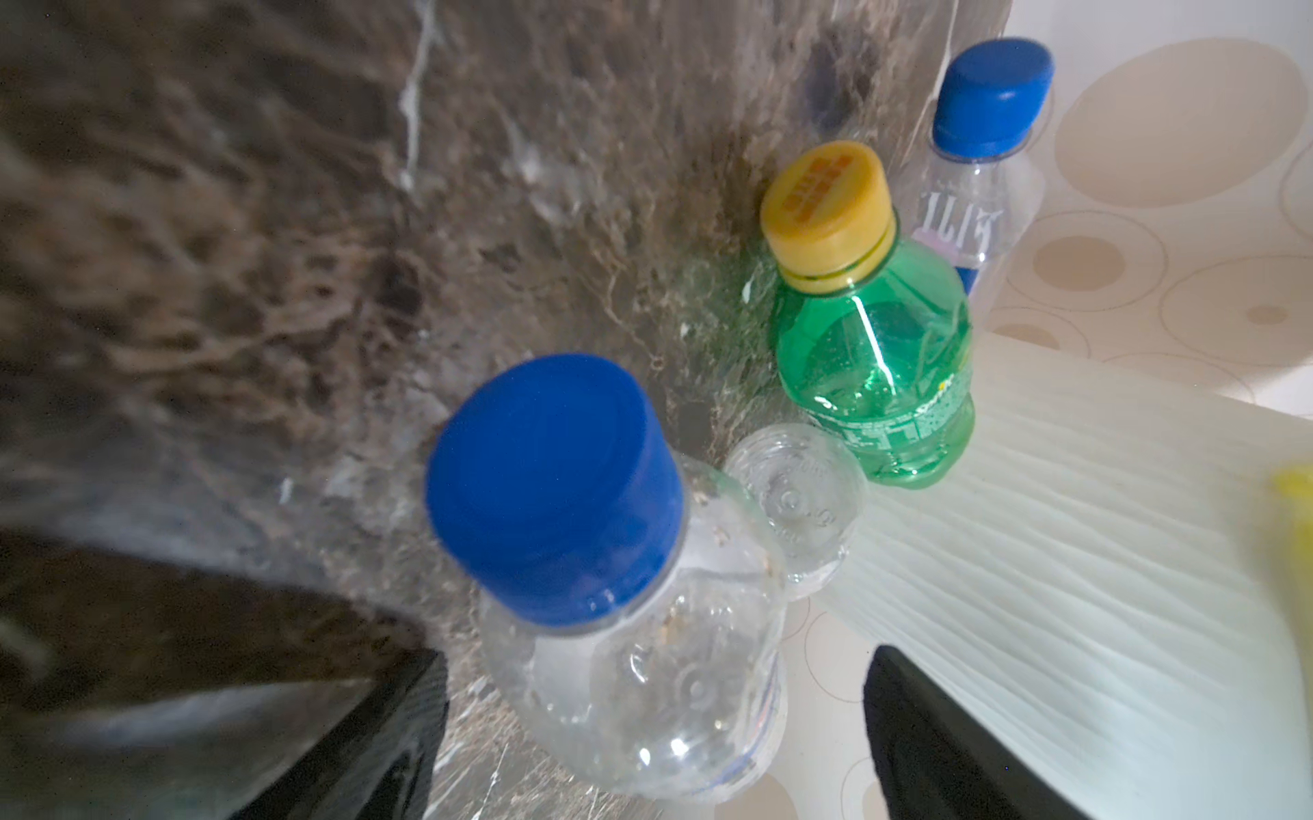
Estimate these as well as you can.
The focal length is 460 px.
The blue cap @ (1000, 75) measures 31 mm across.
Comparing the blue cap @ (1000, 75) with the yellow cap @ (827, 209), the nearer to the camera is the yellow cap.
